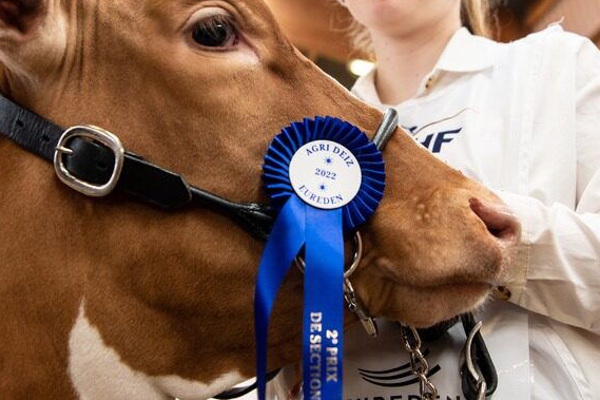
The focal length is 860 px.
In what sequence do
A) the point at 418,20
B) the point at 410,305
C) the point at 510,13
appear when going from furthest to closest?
the point at 510,13 → the point at 418,20 → the point at 410,305

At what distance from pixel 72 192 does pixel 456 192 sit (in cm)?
56

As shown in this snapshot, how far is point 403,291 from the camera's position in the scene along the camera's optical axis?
1.23 meters

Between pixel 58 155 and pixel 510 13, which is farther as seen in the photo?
pixel 510 13

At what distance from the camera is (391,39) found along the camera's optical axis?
6.06 ft

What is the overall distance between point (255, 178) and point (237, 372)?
0.30 m

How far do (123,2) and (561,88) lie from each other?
752mm

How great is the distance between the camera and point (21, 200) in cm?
128

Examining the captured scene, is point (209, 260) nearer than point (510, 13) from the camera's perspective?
Yes

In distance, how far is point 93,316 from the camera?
126 centimetres

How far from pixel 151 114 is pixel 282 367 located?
1.54 ft

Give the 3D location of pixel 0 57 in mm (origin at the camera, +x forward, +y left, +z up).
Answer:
(1289, 455, 216)

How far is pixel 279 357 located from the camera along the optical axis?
132cm

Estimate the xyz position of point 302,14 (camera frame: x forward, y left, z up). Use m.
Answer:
(8.71, -0.02, 1.90)

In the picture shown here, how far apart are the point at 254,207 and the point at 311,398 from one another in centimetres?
28

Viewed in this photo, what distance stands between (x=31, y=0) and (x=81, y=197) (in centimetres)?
30

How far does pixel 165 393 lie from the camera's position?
1316 millimetres

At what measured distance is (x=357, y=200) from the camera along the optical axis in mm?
1245

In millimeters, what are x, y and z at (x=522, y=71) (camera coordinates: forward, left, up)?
(1567, -407, 236)

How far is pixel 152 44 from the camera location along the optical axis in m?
1.31

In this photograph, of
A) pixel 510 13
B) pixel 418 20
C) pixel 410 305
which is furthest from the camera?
pixel 510 13

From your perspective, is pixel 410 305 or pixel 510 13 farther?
pixel 510 13

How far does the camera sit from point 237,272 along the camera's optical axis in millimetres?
1255
